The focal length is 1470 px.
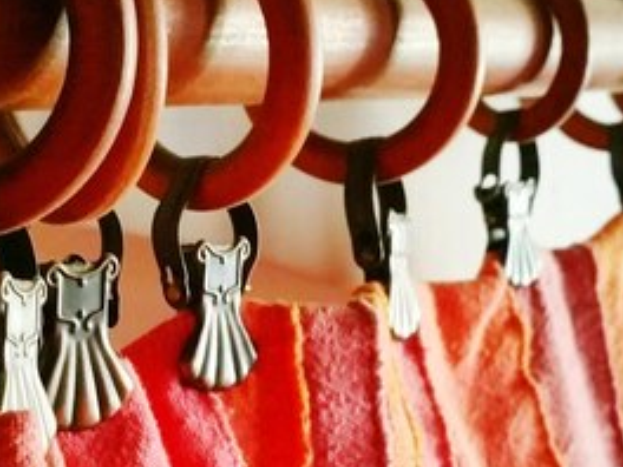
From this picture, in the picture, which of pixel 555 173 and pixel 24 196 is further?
pixel 555 173

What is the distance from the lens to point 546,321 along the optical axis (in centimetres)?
49

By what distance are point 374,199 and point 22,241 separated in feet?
0.45

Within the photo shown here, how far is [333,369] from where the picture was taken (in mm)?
354

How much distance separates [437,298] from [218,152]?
130 millimetres

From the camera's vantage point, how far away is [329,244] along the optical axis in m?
0.61

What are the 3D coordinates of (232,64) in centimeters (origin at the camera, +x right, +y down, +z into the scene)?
(-2, -4, 33)

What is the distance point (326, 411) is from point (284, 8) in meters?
0.10

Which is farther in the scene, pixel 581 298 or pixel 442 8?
pixel 581 298

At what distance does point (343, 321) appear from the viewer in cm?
36

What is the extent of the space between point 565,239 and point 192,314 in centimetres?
49

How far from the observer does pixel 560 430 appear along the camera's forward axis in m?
0.49

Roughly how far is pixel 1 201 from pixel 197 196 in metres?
0.08

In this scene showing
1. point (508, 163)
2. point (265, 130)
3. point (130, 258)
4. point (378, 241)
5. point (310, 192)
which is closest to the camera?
point (265, 130)

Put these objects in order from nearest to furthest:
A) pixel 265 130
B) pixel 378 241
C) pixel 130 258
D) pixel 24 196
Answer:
pixel 24 196, pixel 265 130, pixel 378 241, pixel 130 258

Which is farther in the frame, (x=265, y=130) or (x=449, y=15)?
(x=449, y=15)

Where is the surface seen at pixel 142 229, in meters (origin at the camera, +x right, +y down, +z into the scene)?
(-0.06, 0.00, 0.50)

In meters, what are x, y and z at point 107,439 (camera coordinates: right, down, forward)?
(-0.04, 0.04, 0.28)

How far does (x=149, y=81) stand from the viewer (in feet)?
0.84

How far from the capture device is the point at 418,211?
0.66 meters

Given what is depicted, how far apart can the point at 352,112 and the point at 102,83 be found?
0.38 metres

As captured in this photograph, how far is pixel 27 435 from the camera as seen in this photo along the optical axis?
0.77 ft

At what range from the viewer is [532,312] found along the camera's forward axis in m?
0.49
